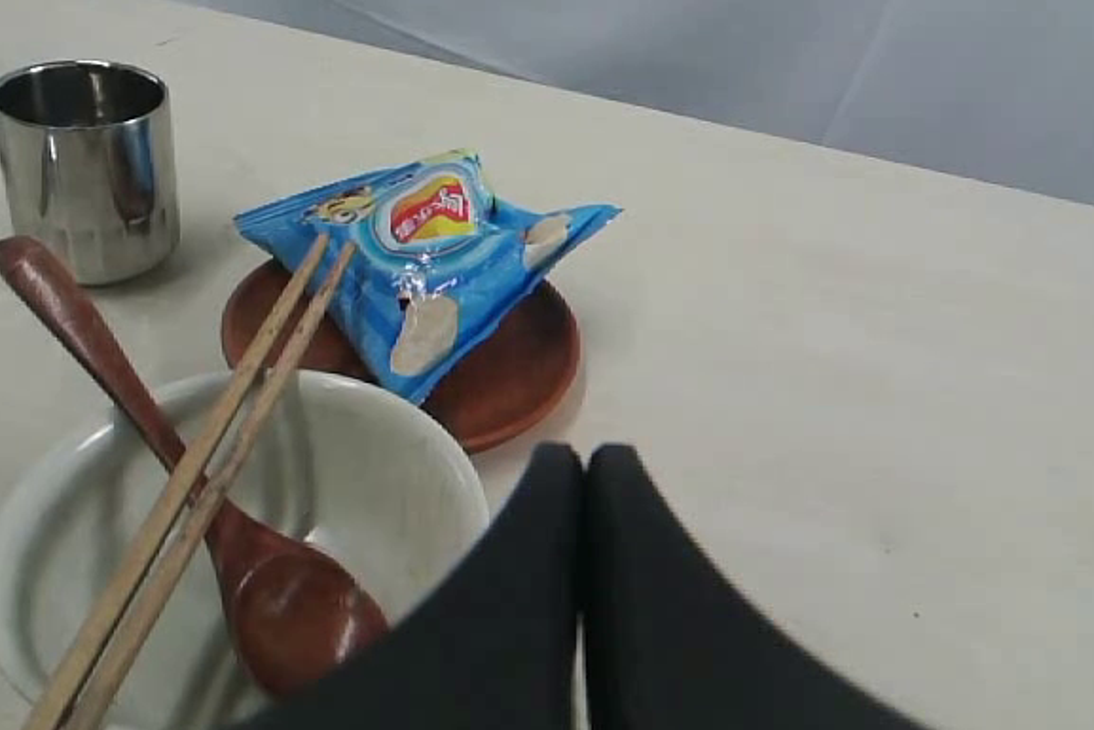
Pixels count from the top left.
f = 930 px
Q: What's the spatial distance between the wooden spoon seen at (165, 450) and the blue snack bag seen at (425, 249)? A rough figure will do.
A: 142 mm
Q: The steel cup seen at (86, 169) from the brown plate seen at (495, 357), distance? A rough figure will do.
A: 184 mm
Q: Along the viewing direction, how far away is the wooden spoon seen at (165, 450)? A rough figure will do.
A: 266 mm
Q: Looking at this photo, what's the depth of the brown plate seen at (495, 357)? A rough figure will do.
A: 409 mm
